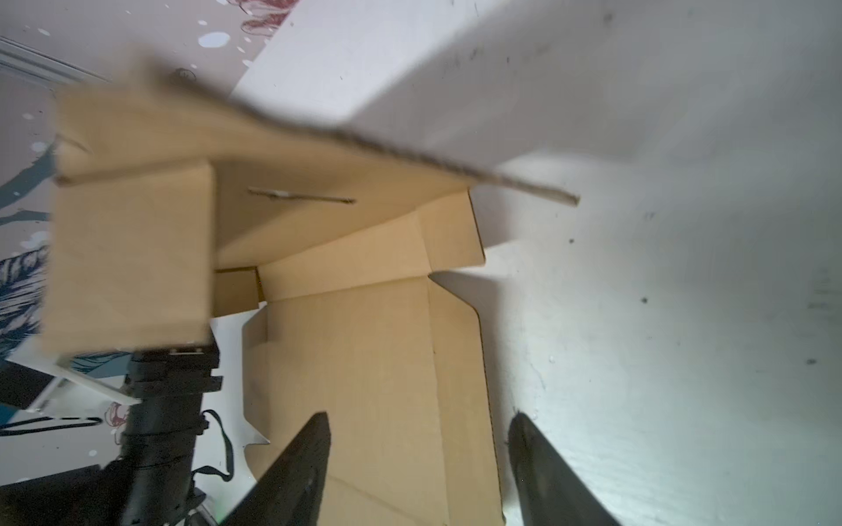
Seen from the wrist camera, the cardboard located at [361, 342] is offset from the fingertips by 2.0 in to the left.
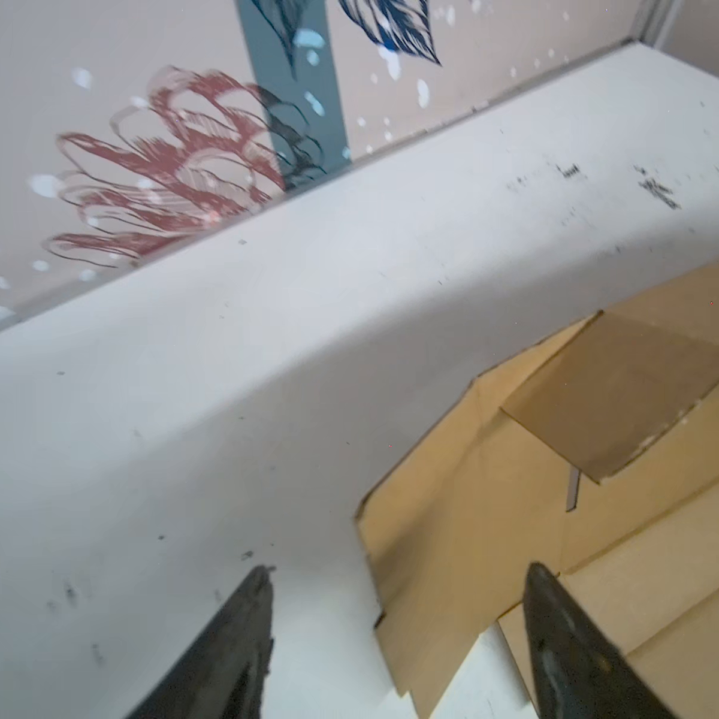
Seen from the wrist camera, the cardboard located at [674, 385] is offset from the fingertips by 3.0 in to the right.
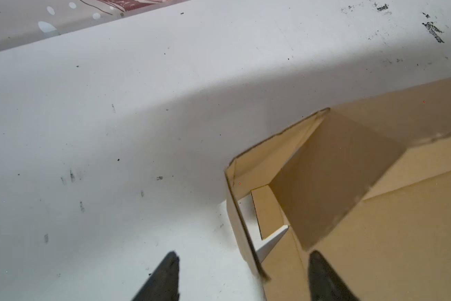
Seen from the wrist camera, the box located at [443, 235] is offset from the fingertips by 8.9 in to the right.
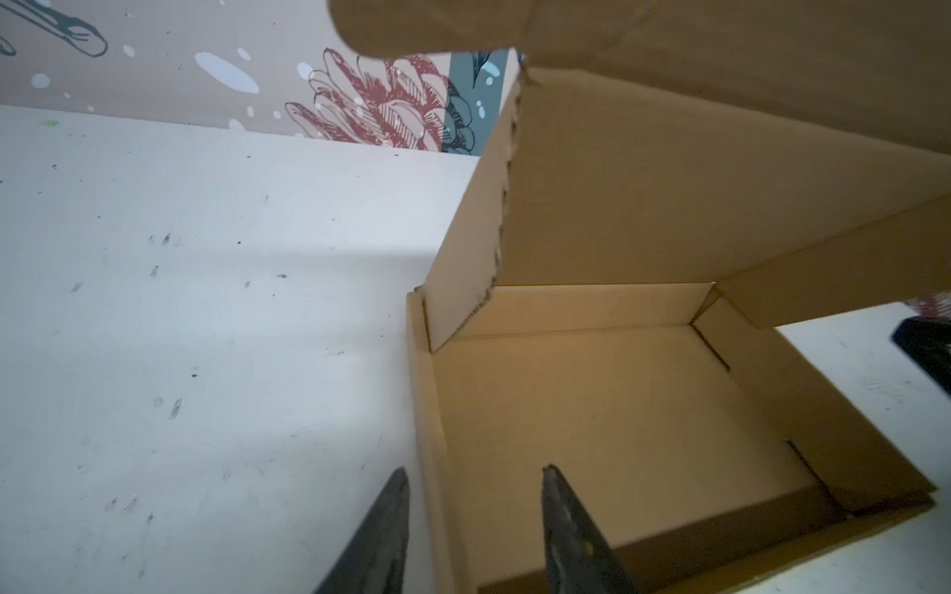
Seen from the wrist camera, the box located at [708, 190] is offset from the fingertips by 3.5 in to the right.
